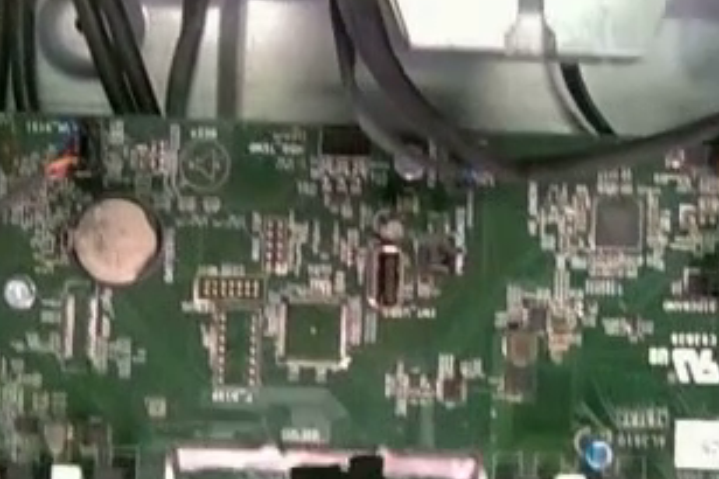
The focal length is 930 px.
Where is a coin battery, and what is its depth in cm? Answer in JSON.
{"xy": [115, 237], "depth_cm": 22.2}
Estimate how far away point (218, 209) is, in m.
0.228
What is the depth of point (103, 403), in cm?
22.6
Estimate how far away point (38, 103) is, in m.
0.244
